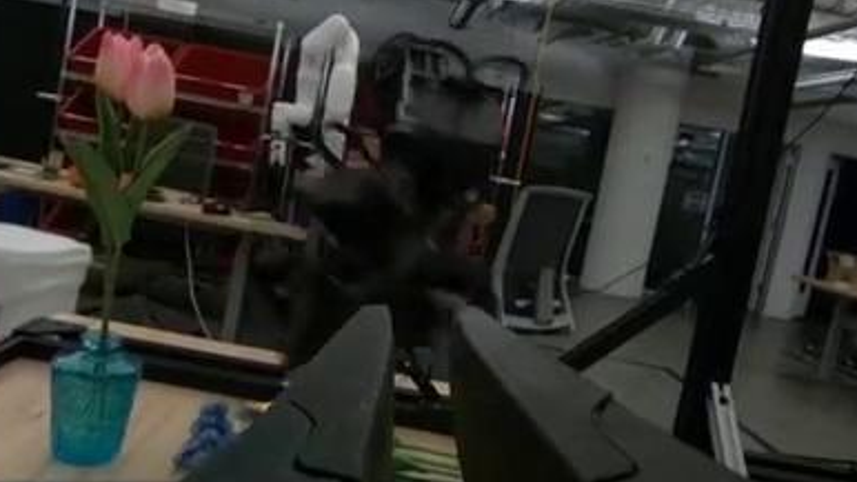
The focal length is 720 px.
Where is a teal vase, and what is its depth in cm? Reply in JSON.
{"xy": [96, 378], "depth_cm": 56.7}
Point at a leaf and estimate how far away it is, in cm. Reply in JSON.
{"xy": [101, 181], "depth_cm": 51.8}
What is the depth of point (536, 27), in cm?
474.6
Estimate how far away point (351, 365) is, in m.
0.084
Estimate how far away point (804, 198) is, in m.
4.736
